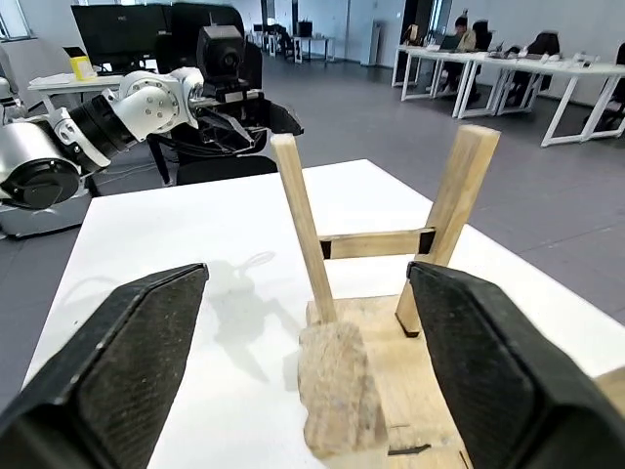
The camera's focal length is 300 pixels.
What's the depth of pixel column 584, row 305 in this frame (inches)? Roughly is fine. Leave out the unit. 16
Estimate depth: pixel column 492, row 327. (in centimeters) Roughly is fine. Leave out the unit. 6
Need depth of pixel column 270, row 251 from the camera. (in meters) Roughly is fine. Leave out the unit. 0.51
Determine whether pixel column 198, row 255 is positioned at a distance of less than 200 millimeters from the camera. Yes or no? no
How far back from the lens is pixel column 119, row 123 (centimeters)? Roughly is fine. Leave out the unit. 34
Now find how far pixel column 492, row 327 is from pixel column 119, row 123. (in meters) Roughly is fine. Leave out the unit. 0.41
